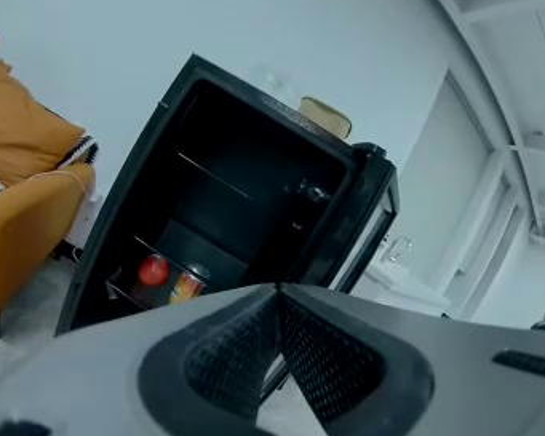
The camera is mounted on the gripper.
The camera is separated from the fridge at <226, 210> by 0.672 metres.
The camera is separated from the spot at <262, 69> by 0.853 metres.
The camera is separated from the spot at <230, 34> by 0.878 metres.
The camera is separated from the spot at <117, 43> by 0.740 metres.
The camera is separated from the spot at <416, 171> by 1.810 metres.
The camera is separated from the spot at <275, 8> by 0.886 metres.
